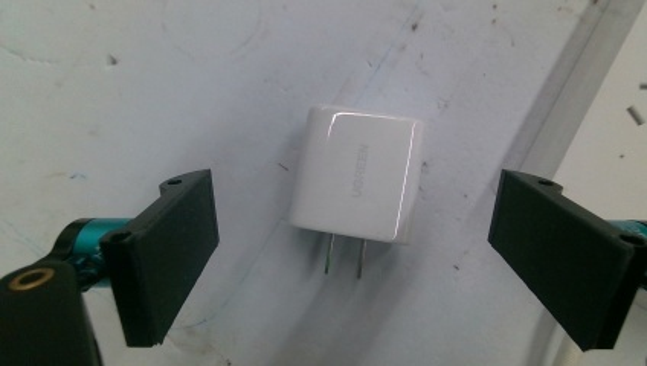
Input: Give the depth of pixel (386, 60) relative to the camera. Answer in mm.
Output: 157 mm
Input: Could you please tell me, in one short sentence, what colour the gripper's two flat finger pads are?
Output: The gripper's finger pads are black.
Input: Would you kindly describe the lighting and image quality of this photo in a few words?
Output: Dim lighting, slightly grainy and soft.
Input: For this image, determine the depth of pixel (72, 75). Answer in mm.
Output: 158 mm
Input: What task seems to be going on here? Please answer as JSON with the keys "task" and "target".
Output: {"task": "positioning the open gripper, apparently to pick up an object", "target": "plug-in charger"}
Input: quick q: pixel (189, 156) farther from cam than the charger at pixel (356, 174)? Return a boolean.
Output: true
Input: please estimate depth for pixel (290, 43)
Answer in mm.
Output: 159 mm
